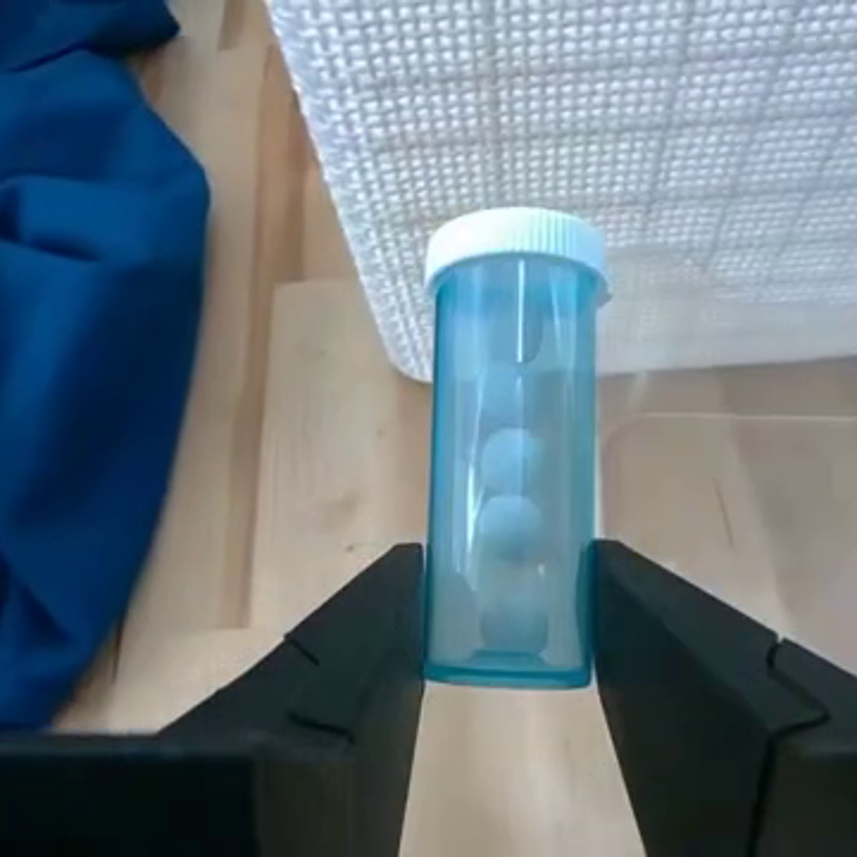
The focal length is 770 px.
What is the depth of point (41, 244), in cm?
29.8
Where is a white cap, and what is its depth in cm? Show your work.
Position in the image: (498, 229)
Opposite edges: (429, 243), (602, 255)
Apparent size = √((602 − 429)² + (255 − 243)²) = 173 px
Actual size ≈ 2.5 cm
Distance from the camera = focal length × actual size ÷ apparent size = 770 × 2.5 ÷ 173 = 11.1 cm
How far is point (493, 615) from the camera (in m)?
0.098
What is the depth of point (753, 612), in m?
0.249
